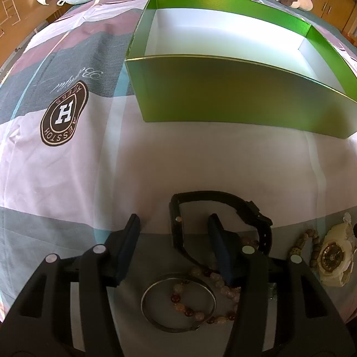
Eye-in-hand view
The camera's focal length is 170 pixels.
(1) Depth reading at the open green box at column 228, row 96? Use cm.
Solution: Approx. 11.0 centimeters.
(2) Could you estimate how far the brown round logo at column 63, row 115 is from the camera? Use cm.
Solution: Approx. 14.9 centimeters.
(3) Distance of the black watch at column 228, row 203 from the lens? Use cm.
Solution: Approx. 12.4 centimeters.
